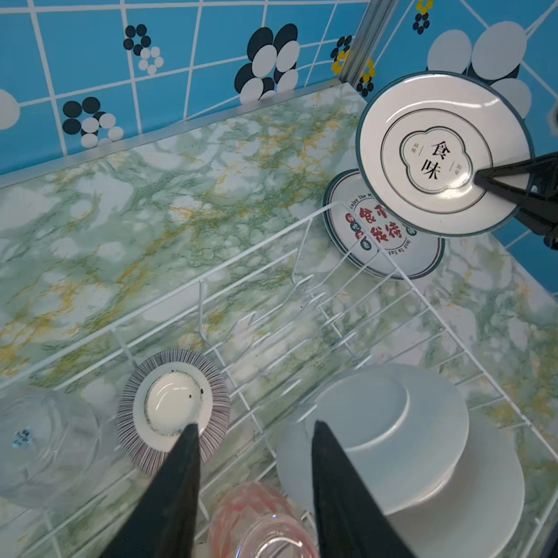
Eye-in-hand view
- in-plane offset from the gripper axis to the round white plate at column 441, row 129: right: 20.4 cm; up: 5.3 cm
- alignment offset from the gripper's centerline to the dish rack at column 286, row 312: right: 4.8 cm; down: 16.4 cm
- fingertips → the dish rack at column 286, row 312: 33.6 cm
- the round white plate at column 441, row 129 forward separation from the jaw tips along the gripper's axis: 29.6 cm
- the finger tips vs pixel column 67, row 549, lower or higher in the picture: higher
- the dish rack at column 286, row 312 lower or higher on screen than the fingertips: higher
